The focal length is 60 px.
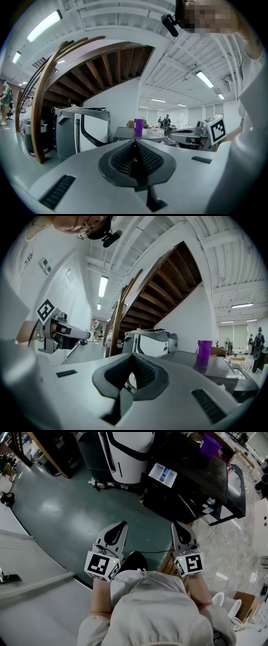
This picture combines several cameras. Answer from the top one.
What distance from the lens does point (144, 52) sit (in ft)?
3.93

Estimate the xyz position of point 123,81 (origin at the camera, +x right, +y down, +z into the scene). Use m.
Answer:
(-0.334, -0.864, 1.995)

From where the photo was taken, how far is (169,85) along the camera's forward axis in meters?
2.58

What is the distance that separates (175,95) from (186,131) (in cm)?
400.6

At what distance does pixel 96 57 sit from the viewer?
73.4 cm

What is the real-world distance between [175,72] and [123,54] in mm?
1749

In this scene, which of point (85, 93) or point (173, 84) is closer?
point (85, 93)

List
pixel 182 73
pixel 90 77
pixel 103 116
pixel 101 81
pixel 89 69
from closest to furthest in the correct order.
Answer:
pixel 103 116
pixel 89 69
pixel 90 77
pixel 101 81
pixel 182 73

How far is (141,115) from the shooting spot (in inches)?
221.53

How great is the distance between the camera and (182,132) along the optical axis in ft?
0.61

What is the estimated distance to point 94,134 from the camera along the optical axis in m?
0.61

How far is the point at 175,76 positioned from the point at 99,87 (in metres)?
2.62

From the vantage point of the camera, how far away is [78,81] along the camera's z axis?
97.8 cm

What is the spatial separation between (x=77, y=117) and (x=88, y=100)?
1493 mm

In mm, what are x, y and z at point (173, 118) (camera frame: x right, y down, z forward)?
(3981, 1124, 5596)

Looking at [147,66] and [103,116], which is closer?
[103,116]

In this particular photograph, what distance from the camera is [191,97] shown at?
3177mm

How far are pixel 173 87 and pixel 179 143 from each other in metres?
3.22

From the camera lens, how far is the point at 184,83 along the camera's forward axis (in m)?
2.13

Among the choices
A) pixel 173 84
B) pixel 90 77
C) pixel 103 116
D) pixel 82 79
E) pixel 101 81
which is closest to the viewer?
pixel 103 116

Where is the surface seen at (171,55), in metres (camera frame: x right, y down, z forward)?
(0.978, -1.322, 1.183)

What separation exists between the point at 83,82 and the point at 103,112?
2.948ft
